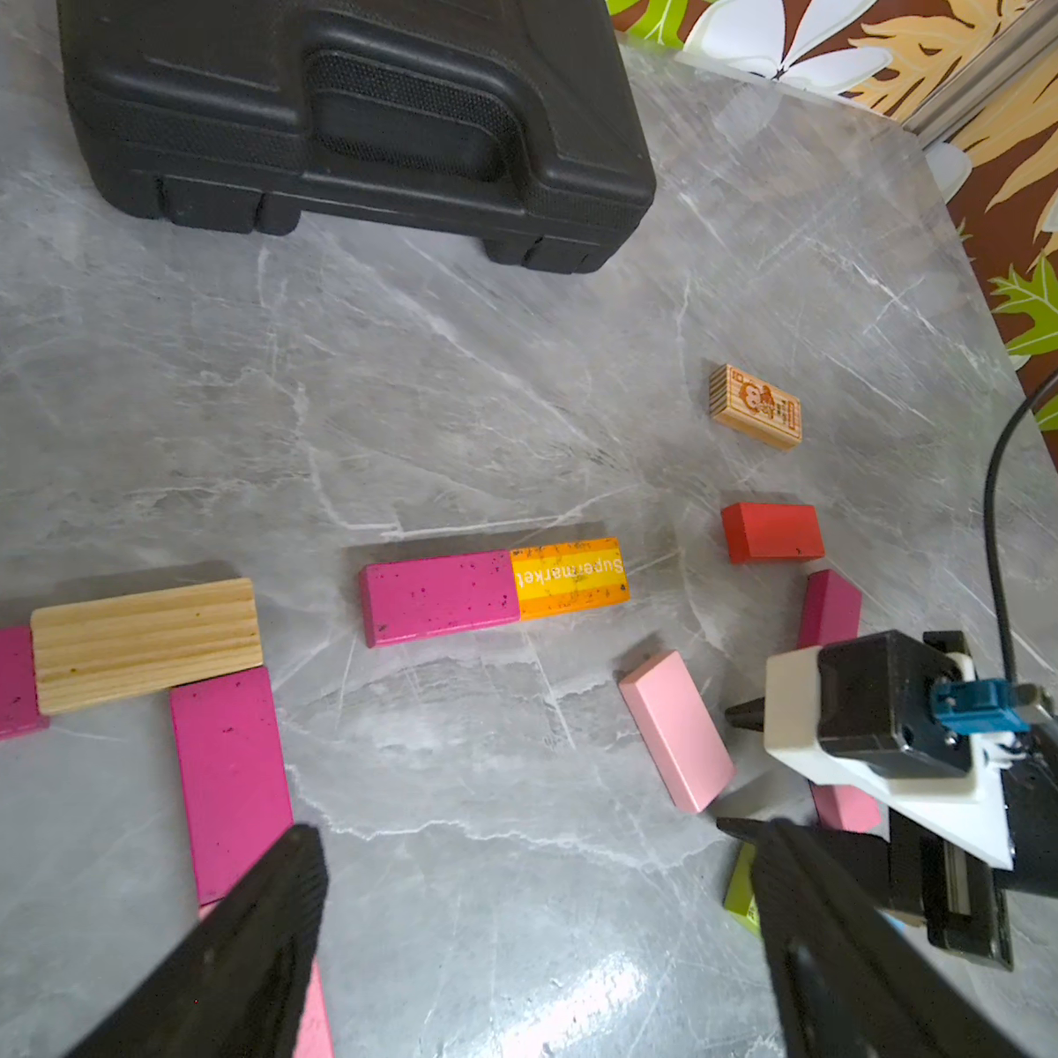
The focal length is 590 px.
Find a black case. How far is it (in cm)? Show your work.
Pixel: (450, 115)
Edges: (77, 136), (642, 136)
Apparent size = 642 − 77 = 565 px
Real size ≈ 22.5 cm
Depth = focal length × real size ÷ apparent size = 590 × 22.5 ÷ 565 = 23.5 cm
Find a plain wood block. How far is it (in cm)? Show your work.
Pixel: (133, 644)
Edges: (137, 594), (152, 691)
Apparent size = √((152 − 137)² + (691 − 594)²) = 98 px
Real size ≈ 2.9 cm
Depth = focal length × real size ÷ apparent size = 590 × 2.9 ÷ 98 = 17.5 cm
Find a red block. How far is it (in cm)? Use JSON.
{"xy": [768, 531], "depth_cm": 32.6}
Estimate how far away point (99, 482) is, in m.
0.203
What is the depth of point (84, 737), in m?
0.183
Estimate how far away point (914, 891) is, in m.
0.202
